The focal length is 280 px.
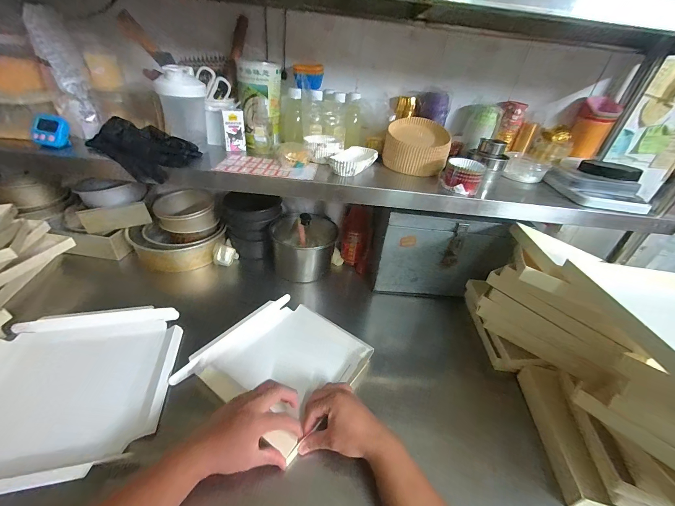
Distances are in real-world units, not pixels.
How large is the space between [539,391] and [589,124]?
0.693 meters

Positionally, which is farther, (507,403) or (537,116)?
(537,116)

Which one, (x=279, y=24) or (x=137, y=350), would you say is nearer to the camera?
(x=137, y=350)

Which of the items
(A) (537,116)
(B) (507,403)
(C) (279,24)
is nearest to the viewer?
(B) (507,403)

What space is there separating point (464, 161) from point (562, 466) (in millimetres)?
562

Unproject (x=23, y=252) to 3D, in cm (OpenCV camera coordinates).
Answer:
(-74.2, 0.0, 67.2)

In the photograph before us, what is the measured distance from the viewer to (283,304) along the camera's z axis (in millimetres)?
708

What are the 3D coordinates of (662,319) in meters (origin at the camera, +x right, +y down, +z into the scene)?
(0.537, 0.110, 0.470)

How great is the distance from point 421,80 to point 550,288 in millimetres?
592

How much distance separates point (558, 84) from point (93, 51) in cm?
115.4

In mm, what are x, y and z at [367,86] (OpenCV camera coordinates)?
(77, -427, 727)

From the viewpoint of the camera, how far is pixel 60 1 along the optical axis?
0.598 meters

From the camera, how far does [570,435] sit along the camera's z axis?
48.8 centimetres

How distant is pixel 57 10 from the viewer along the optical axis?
0.603m

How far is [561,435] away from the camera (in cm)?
48.9

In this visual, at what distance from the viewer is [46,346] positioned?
1.824 feet

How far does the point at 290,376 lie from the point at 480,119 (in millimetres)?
753

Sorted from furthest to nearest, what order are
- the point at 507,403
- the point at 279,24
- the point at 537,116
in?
the point at 537,116 → the point at 279,24 → the point at 507,403

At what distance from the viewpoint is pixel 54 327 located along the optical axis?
0.580 meters

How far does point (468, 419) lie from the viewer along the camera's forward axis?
58.9 centimetres

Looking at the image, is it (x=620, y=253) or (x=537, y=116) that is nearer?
(x=620, y=253)

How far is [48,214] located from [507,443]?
124.5cm

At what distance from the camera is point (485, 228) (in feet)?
2.231
